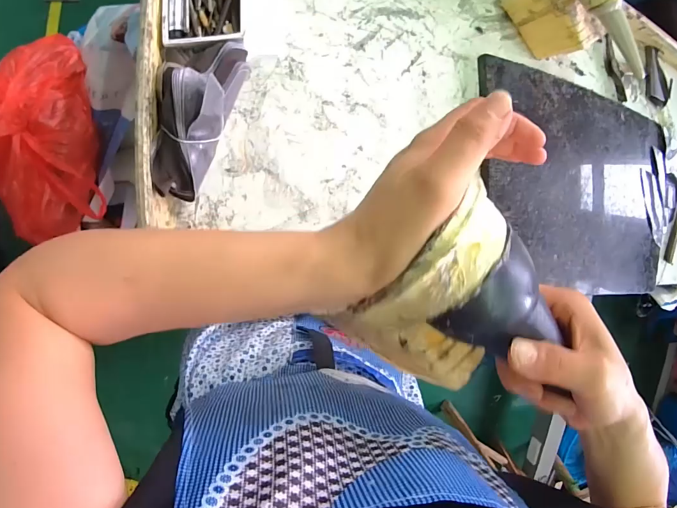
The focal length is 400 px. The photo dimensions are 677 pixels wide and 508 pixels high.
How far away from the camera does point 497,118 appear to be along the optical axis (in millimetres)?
165

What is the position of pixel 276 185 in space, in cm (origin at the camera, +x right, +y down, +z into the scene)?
(-7.5, -8.5, 48.0)

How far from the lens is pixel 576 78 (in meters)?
0.546

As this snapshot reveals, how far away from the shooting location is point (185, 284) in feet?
0.623

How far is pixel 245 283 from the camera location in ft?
0.630

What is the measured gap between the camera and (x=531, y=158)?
0.734ft

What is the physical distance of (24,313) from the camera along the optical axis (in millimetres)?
168

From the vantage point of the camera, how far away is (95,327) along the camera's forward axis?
7.21 inches

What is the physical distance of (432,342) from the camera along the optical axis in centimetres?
24.7

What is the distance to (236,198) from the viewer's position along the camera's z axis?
472mm

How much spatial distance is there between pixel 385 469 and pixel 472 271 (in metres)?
0.117

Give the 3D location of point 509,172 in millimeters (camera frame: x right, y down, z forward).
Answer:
(247, -120, 527)

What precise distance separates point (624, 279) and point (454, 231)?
668mm

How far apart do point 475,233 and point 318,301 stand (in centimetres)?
8.2

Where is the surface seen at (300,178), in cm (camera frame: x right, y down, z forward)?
(-4.6, -9.4, 48.6)
